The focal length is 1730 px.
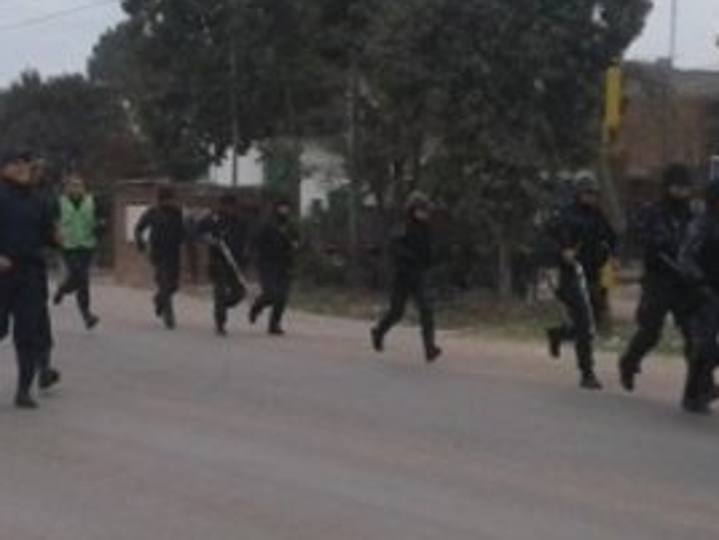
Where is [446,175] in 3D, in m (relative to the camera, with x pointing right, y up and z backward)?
(1.32, 1.43, -26.50)

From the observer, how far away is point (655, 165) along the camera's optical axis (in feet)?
148

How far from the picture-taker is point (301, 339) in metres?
18.8

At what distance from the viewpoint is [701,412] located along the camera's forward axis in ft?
40.6

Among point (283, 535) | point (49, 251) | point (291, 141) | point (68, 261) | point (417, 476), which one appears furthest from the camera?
point (291, 141)

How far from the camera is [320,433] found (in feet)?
36.0

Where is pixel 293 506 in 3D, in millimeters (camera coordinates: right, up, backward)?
(-322, -1153, -8474)

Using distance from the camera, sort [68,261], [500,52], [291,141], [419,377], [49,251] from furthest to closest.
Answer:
[291,141]
[500,52]
[68,261]
[419,377]
[49,251]

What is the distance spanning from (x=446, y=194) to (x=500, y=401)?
13845mm

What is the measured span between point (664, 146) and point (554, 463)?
3475 cm

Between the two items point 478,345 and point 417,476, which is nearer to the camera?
point 417,476

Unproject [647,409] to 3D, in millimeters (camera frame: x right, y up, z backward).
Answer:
(2066, -1001, -12586)

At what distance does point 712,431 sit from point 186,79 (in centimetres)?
2430

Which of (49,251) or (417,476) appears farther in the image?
(49,251)

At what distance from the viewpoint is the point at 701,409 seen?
40.7 ft

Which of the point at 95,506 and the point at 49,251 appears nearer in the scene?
the point at 95,506

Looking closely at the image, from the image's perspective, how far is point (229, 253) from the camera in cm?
1945

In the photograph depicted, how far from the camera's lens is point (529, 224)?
86.8 feet

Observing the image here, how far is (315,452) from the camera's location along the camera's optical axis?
10206 mm

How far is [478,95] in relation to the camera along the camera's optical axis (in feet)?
85.3

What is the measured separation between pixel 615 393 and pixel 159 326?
7771 millimetres

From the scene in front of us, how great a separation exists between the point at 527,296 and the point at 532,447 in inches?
670

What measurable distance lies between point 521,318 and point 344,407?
38.8 ft
